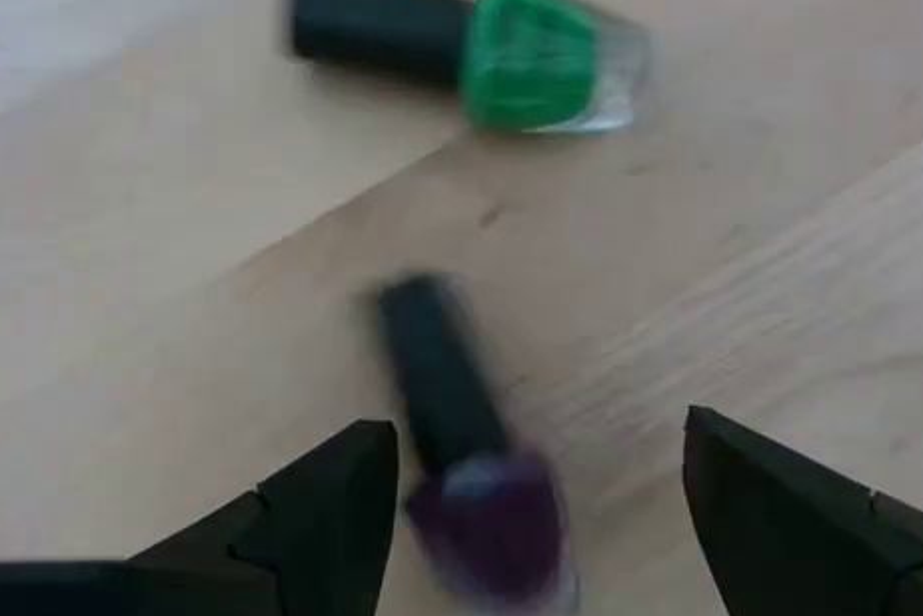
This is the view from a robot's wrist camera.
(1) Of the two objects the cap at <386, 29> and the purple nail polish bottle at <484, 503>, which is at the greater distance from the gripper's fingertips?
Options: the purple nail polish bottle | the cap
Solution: the cap
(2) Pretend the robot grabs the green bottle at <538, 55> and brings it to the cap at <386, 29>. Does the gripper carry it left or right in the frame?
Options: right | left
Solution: left
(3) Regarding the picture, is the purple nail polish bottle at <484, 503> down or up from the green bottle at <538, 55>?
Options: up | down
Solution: down
